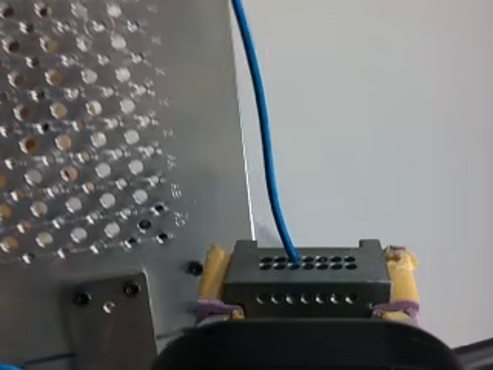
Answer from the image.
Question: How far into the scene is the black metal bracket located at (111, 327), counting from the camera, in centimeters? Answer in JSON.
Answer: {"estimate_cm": 30.8}

